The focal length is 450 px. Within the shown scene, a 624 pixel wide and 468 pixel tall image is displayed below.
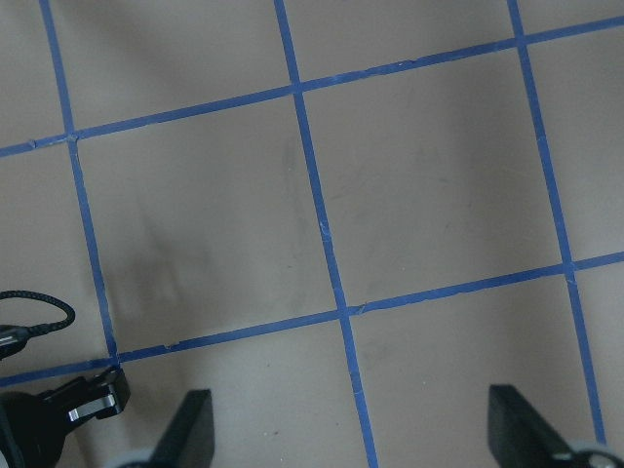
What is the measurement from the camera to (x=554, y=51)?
463mm

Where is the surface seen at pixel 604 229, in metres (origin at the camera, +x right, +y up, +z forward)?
(0.302, 0.006, 0.469)

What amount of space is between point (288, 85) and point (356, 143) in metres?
0.093

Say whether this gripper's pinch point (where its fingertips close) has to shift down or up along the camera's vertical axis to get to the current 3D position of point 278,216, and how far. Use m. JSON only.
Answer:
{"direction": "up", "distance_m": 0.077}

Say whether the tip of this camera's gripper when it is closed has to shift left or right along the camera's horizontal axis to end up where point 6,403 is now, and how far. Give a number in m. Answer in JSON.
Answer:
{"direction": "left", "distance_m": 0.235}

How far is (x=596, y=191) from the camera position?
468mm

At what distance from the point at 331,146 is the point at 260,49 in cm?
12.4

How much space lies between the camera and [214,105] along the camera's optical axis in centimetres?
46.8

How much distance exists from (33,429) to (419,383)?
0.351 m

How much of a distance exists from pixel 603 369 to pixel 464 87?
32.9 cm

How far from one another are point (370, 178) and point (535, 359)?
0.256 meters

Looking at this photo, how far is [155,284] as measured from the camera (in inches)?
18.71

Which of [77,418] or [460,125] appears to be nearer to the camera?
[77,418]

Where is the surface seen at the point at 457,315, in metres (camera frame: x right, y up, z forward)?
(0.151, -0.084, 0.473)

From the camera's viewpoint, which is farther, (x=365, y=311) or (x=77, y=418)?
(x=365, y=311)

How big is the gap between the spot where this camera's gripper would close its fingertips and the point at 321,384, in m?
0.332

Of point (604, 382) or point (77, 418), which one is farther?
point (604, 382)

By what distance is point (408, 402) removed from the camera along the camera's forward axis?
1.563 feet

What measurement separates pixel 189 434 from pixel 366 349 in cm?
37.3

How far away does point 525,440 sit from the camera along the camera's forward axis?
0.120 metres

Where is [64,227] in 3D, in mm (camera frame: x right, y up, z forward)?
(-260, 8, 474)

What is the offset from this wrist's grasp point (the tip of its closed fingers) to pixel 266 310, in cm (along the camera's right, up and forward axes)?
(-6.1, -2.1, 31.5)

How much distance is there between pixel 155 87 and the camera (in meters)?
0.468

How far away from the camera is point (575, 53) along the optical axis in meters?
0.463

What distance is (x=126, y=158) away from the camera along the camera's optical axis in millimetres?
470
